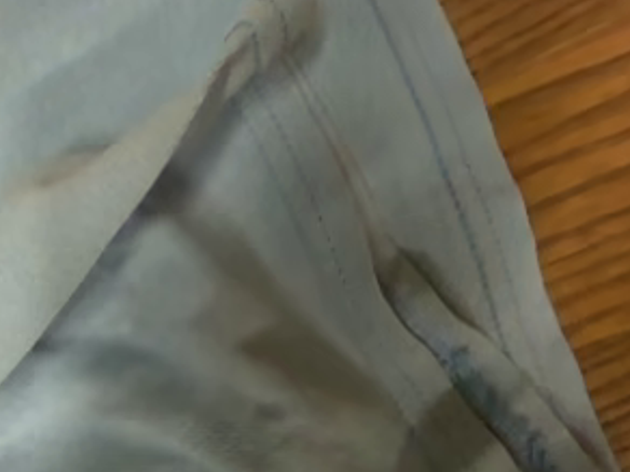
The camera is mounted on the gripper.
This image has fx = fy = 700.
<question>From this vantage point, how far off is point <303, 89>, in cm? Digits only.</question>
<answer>17.5</answer>
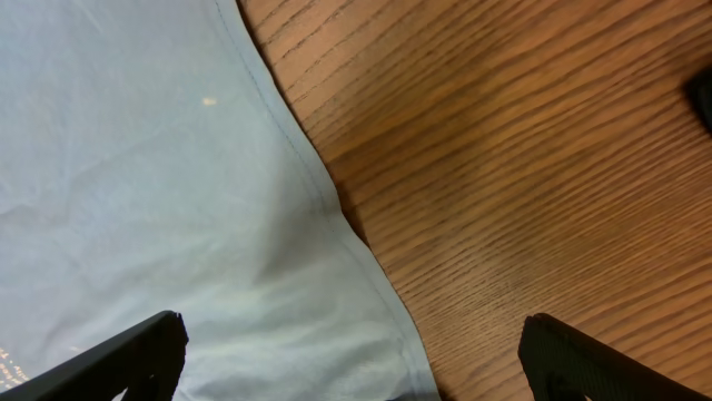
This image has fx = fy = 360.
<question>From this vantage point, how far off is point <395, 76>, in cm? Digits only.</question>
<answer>18.1</answer>
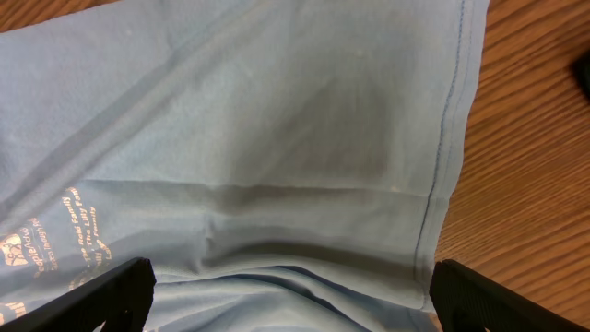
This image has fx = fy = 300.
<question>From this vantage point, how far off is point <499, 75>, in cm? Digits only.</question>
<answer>17.9</answer>
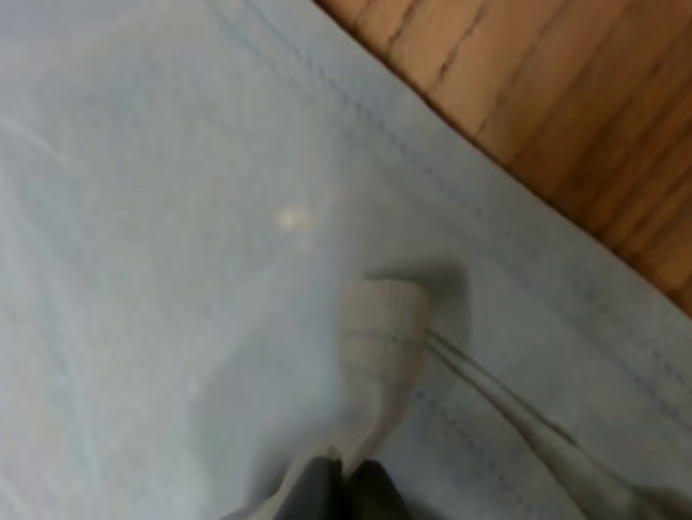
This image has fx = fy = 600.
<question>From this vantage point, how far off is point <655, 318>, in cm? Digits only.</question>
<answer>11.0</answer>
